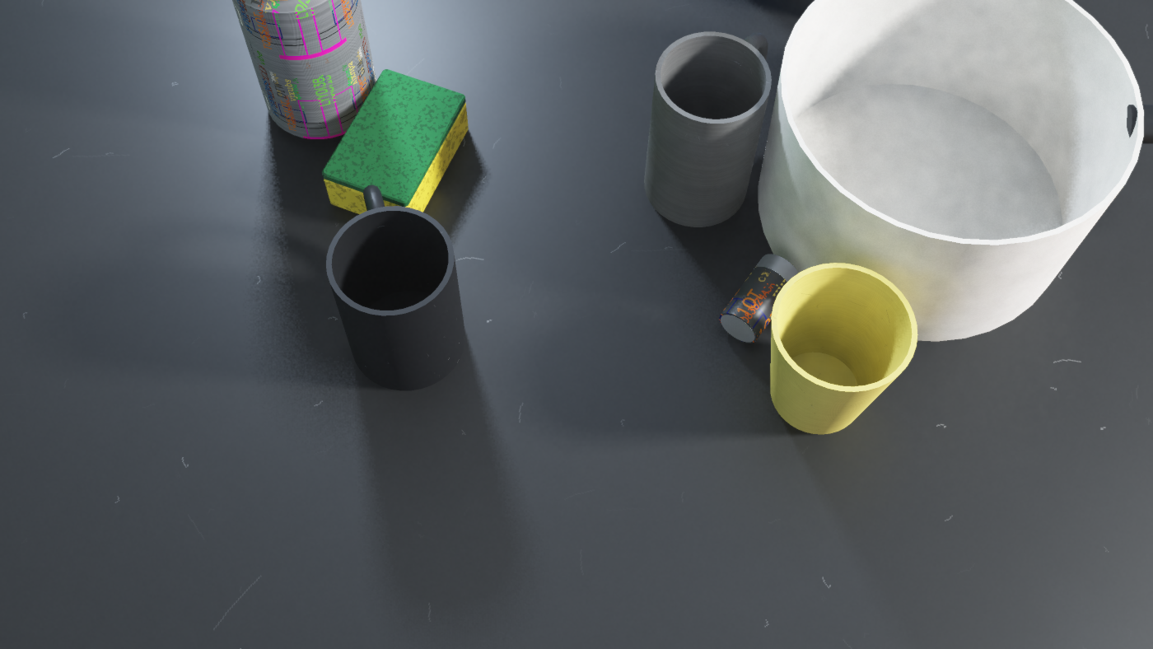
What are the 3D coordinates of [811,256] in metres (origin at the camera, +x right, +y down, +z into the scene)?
(0.137, -0.040, 0.743)

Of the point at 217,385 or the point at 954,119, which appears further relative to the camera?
the point at 954,119

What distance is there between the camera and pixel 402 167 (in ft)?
2.544

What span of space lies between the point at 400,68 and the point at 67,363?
0.940ft

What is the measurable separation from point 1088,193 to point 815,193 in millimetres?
185

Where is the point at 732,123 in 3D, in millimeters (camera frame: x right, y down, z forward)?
(86, -112, 707)

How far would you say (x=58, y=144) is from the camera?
82.3 cm

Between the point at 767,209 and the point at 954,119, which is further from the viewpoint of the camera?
the point at 954,119

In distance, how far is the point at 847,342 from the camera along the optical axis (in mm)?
737

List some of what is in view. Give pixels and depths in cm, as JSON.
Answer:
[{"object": "cup", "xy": [837, 344], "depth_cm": 74.4}, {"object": "sponge", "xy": [397, 143], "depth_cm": 78.4}]

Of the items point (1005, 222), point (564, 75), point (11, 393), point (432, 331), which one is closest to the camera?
point (432, 331)

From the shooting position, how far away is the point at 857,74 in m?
0.834

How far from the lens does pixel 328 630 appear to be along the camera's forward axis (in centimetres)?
67.8

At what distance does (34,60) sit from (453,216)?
1.021 feet

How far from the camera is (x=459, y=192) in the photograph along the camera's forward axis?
809mm

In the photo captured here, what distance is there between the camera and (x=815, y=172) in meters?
0.685

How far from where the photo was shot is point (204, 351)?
754mm

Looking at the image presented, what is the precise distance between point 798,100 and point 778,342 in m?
0.215
